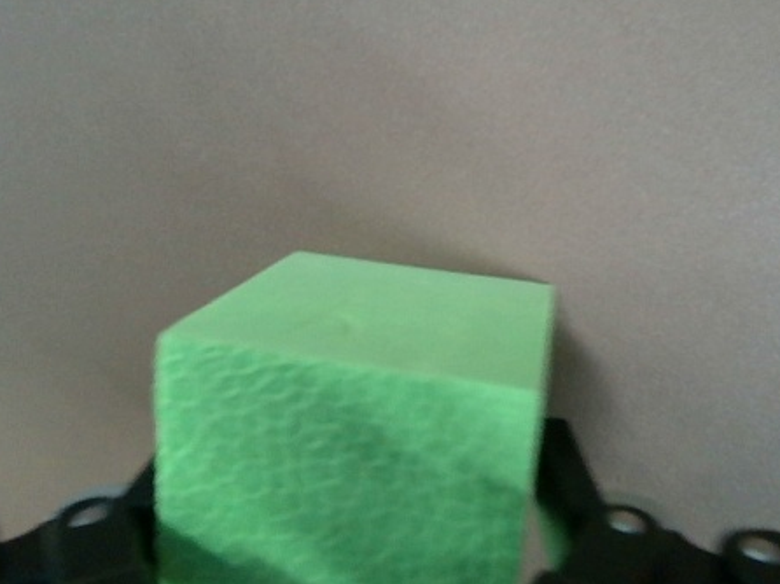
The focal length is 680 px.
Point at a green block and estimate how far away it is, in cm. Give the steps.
Position in the image: (350, 404)
Endpoints: (158, 436), (537, 436)
Span in pixels = 537 - 158 = 379 px
Physical span ≈ 5.8 cm
Depth = focal length * physical span / span in pixels = 680 * 5.8 / 379 = 10.4 cm
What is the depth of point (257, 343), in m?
0.101
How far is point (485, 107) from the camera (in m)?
0.149
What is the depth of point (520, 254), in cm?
15.2
